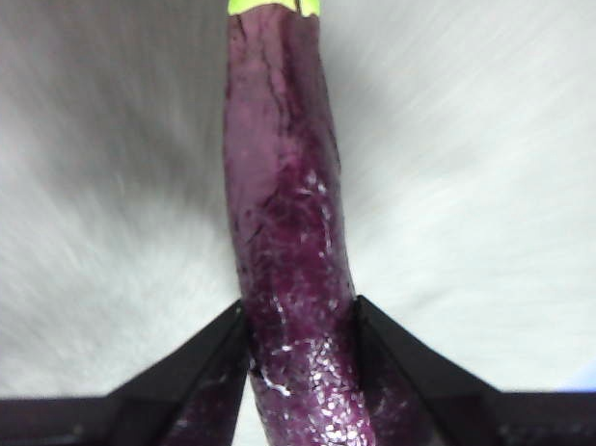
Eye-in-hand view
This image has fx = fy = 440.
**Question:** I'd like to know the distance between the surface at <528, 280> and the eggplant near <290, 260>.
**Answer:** 13.1 centimeters

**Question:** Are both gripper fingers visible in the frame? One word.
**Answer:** Yes

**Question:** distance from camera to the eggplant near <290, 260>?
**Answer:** 10.3 centimeters

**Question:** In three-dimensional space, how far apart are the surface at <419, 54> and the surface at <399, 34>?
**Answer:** 1.0 centimeters

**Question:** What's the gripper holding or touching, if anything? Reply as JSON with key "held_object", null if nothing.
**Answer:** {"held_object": "eggplant"}

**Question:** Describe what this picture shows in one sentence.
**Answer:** A close-up of two dark gripper fingers closed around a long, shiny purple eggplant with a bit of green at its top end, against a blurry grey-white background.

